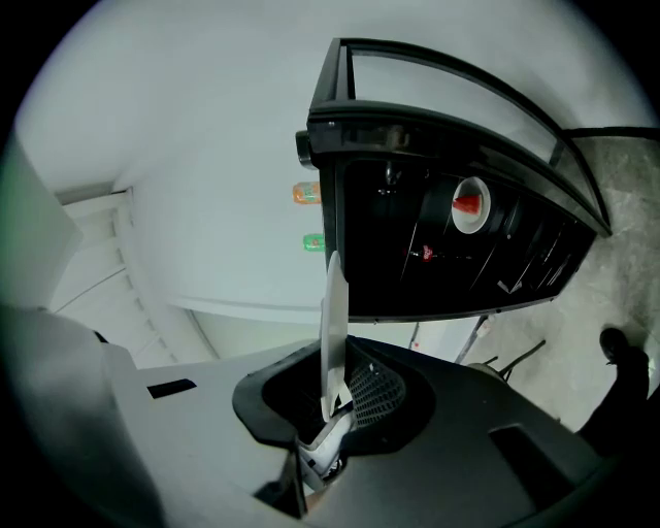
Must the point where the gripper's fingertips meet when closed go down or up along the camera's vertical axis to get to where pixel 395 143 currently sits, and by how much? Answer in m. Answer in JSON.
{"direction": "up", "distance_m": 0.168}

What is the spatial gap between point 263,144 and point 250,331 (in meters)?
1.297

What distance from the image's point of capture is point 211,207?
0.622 meters

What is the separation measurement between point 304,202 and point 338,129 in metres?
0.328

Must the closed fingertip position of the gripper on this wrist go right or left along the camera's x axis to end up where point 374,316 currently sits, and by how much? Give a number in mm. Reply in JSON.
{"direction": "right", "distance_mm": 93}

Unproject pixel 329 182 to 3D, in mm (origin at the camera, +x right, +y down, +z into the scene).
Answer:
(-11, -105, 188)

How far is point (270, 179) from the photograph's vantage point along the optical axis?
1.871 ft

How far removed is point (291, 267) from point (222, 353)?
159.8 centimetres

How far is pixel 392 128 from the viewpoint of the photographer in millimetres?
106

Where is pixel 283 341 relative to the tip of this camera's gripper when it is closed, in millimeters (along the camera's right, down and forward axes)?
(-438, 583, 1042)

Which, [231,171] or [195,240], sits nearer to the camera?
[231,171]

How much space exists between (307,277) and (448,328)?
3.023 ft

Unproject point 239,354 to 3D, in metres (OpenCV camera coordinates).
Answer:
(-1.010, 0.936, 1.319)

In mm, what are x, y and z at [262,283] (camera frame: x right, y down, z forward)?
(-398, 105, 773)

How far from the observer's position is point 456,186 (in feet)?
1.256

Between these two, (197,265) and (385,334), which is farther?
(385,334)

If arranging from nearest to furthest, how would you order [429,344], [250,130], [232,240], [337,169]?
1. [337,169]
2. [250,130]
3. [232,240]
4. [429,344]

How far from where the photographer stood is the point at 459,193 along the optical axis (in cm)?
36.0

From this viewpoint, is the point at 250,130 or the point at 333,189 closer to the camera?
the point at 333,189

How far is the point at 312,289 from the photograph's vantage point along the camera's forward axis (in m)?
0.768

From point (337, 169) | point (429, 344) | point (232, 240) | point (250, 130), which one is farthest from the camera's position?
point (429, 344)

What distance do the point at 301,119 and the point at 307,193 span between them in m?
0.374

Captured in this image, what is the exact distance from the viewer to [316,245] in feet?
1.705

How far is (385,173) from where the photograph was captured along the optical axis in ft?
0.677

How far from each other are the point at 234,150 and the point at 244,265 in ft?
1.795

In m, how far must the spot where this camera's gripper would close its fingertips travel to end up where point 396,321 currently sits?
0.309

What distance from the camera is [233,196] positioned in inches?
23.61
